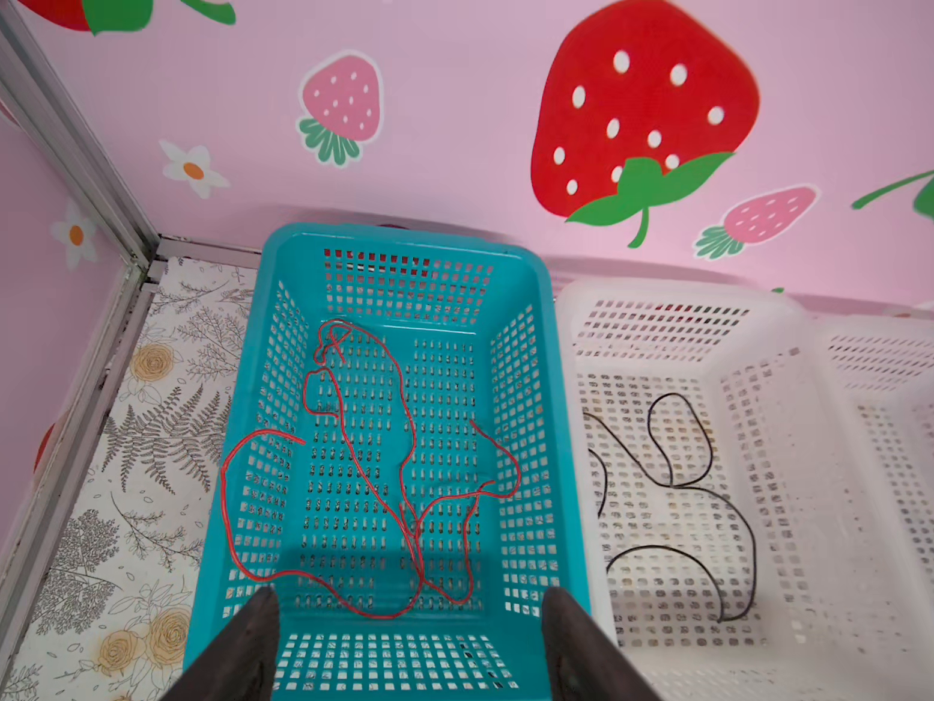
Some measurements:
Q1. Do I correct left or right to get aligned with the teal basket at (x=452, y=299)?
A1. right

Q2. How far ahead of the fingertips, along the gripper's axis, is the teal basket? Roughly is fine.
A2. 36 cm

